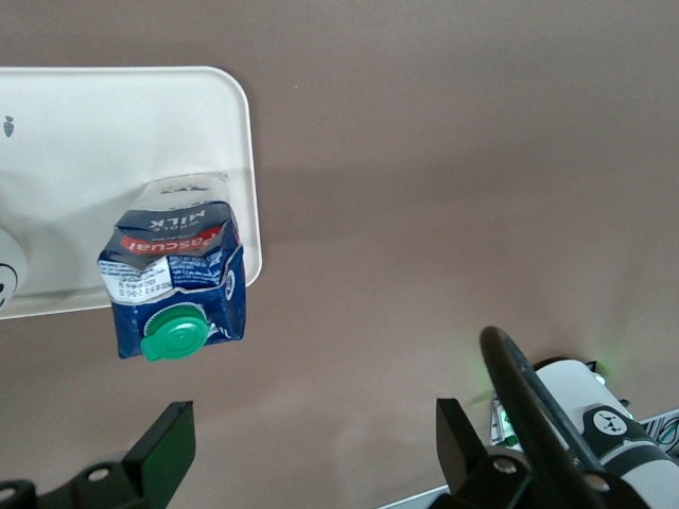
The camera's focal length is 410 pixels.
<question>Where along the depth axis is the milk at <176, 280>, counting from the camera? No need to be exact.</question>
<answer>213mm</answer>
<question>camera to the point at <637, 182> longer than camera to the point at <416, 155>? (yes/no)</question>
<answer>yes</answer>
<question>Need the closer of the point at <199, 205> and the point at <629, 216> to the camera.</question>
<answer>the point at <199, 205></answer>
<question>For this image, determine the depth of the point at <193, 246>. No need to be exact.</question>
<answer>230mm</answer>
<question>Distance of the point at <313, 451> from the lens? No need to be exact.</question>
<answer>598mm</answer>
